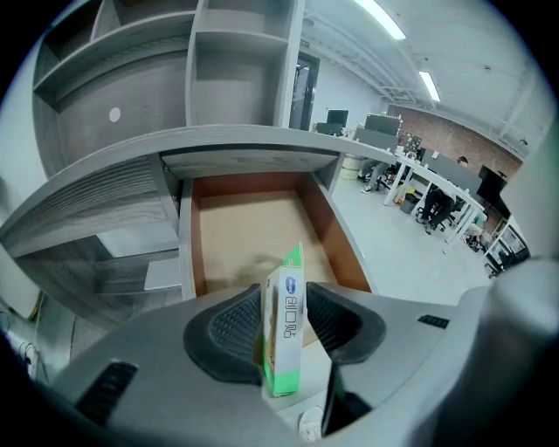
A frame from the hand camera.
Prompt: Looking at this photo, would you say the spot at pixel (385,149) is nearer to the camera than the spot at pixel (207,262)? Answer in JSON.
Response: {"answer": false}

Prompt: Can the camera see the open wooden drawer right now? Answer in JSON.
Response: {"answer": true}

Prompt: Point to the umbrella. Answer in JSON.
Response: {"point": null}

